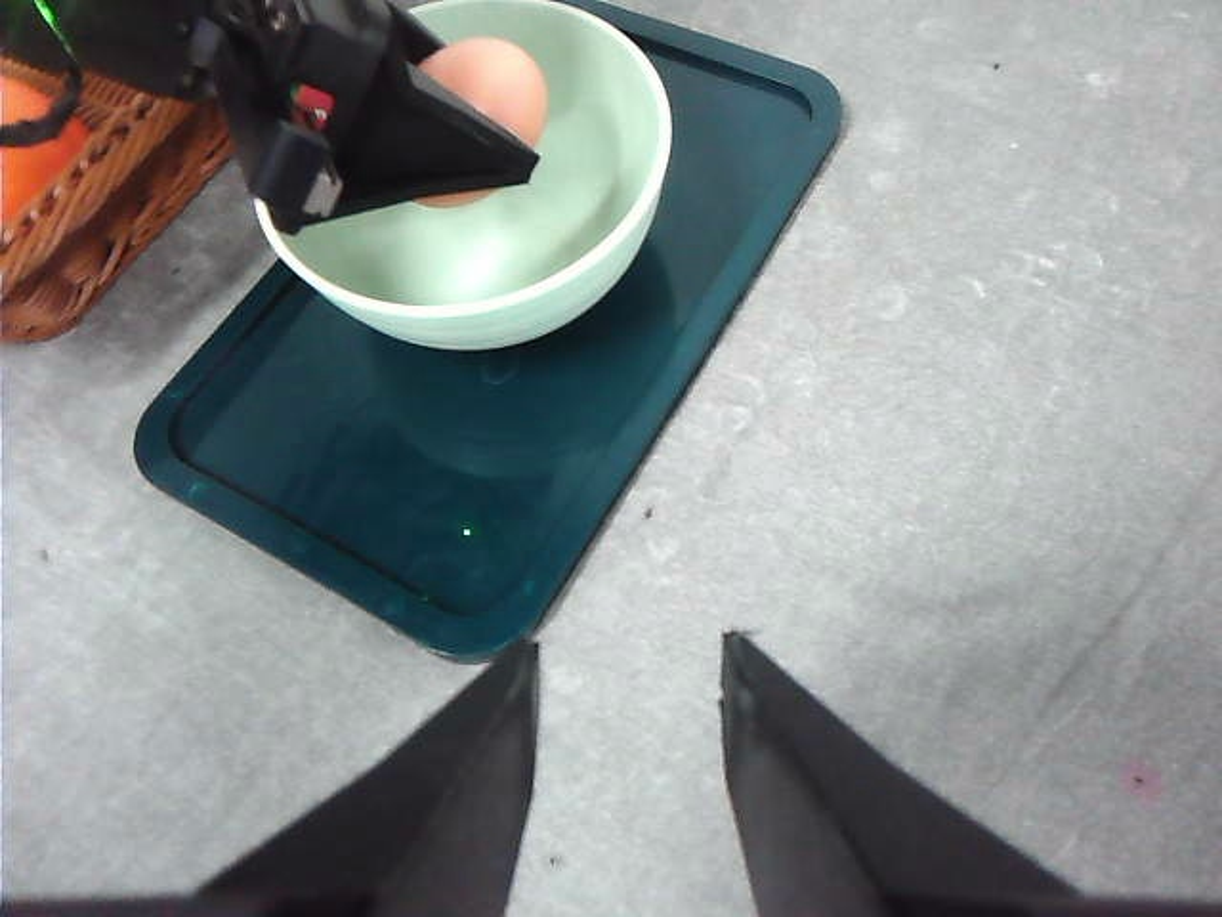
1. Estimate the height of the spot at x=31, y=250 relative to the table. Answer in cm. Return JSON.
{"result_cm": 6.3}
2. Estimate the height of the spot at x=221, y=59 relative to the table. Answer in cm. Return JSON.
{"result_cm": 12.3}
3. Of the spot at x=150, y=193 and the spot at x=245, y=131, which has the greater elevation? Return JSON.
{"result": "spot at x=245, y=131"}
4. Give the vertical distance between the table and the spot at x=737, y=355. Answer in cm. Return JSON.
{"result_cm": 0.0}
